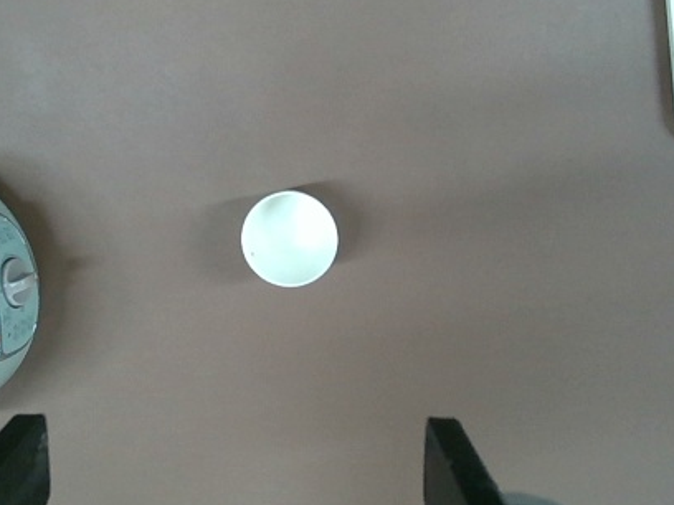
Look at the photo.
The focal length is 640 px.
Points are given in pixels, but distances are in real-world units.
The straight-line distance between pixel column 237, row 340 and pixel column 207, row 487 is 0.158 meters.
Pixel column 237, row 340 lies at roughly 0.612 meters from the camera.
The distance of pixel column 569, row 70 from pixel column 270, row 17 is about 0.268 meters.
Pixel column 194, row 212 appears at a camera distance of 0.580 meters.
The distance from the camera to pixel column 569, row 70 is 0.576 meters.
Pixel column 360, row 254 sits 0.601 meters from the camera.
